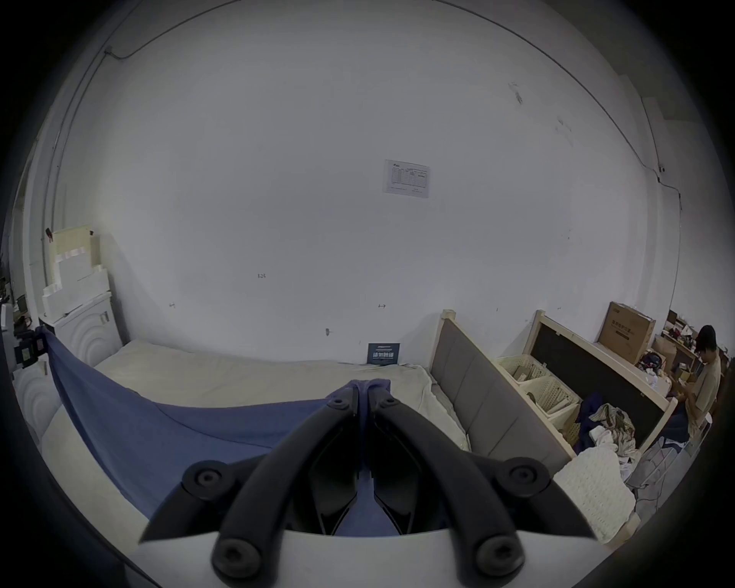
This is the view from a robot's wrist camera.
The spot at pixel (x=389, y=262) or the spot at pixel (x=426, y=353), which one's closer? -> the spot at pixel (x=389, y=262)
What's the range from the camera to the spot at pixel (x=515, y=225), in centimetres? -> 103.9 centimetres
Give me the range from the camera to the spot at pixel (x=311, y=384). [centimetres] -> 94.6 centimetres
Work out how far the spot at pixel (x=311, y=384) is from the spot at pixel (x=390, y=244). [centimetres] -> 76.0 centimetres
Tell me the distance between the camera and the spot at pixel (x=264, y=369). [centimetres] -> 100.3 centimetres
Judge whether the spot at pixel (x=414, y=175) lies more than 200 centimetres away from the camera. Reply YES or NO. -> NO
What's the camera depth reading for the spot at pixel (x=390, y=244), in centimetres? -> 101.4 centimetres
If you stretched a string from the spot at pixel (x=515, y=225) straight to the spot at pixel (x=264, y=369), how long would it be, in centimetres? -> 160.2 centimetres
